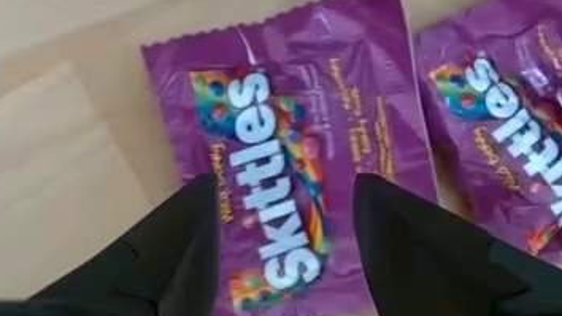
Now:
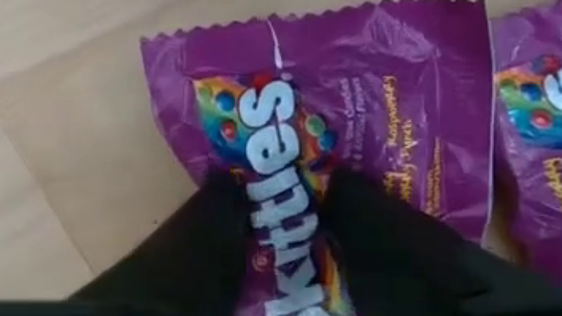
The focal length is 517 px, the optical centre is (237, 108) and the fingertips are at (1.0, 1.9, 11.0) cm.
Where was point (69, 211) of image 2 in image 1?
[127, 140]
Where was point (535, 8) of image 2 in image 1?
[453, 18]
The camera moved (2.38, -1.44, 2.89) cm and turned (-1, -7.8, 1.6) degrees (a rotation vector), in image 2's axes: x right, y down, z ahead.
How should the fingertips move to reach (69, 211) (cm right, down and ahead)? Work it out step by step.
Same point in image 1: (127, 140)
Lens distortion: small
Without the rotation = (127, 140) rotated by (1, 7.8, -1.6) degrees = (200, 132)
Shift in x = 200 - 69 = 131 px
Pixels from centre = 200 - 237 = -37 px
Depth = (focal length × move right - pixels from centre × move ahead) / shift = (517 × 2.38 - (-37) × 2.89) / 131 = (1230.46 - (-106.93)) / 131 = 1337.39 / 131 = 10.2 cm
Right of the camera = (x - centre x) × depth / focal length = (69 - 237) × 10.2 / 517 = -3.3 cm
Down from the camera = (y - centre y) × depth / focal length = (211 - 108) × 10.2 / 517 = 2.0 cm
From the fingertips = (right, down, depth) - fingertips = (-3.3, 2.0, 10.2) - (1.0, 1.9, 11.0) = (-4.3, 0.1, -0.8) cm
Is that point where the fingertips would close? maybe
